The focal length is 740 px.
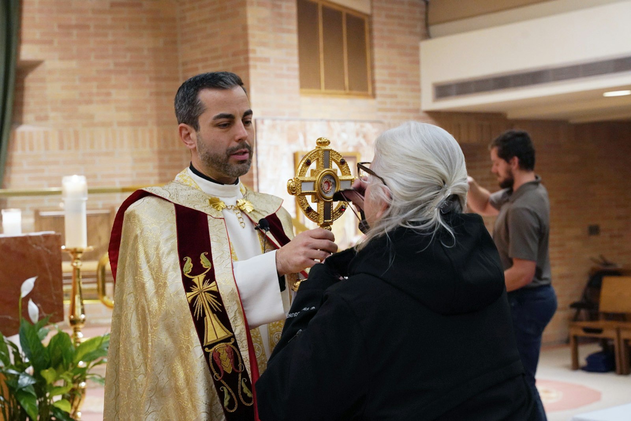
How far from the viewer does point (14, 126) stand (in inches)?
285

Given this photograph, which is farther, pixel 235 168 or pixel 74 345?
pixel 74 345

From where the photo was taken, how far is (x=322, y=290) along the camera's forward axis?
1684 millimetres

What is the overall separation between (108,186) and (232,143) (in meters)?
5.38

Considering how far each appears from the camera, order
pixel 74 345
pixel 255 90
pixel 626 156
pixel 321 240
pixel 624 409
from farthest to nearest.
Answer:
pixel 626 156 → pixel 255 90 → pixel 74 345 → pixel 624 409 → pixel 321 240

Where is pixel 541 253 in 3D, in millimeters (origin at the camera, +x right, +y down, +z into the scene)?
(1301, 245, 4238)

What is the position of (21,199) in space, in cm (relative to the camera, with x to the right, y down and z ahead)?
(-239, -9, 597)

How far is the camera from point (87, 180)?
729 centimetres

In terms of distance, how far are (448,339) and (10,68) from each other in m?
6.58

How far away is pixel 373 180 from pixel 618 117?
328 inches

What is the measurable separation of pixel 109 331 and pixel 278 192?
1951mm

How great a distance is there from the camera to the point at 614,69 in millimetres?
6621

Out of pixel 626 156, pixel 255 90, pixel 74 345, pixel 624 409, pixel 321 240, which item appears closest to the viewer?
pixel 321 240

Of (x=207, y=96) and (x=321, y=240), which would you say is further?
(x=207, y=96)

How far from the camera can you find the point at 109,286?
6.87 m

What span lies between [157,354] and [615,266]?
27.9 ft

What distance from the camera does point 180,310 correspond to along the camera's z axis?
83.3 inches

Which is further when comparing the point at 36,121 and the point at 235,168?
the point at 36,121

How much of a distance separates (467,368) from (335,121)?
19.4ft

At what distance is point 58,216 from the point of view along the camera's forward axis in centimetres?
596

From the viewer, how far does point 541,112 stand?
8.50 metres

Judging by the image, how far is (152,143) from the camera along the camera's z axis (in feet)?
24.2

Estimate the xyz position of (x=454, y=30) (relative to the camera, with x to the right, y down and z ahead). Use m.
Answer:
(1.54, -1.98, 8.10)
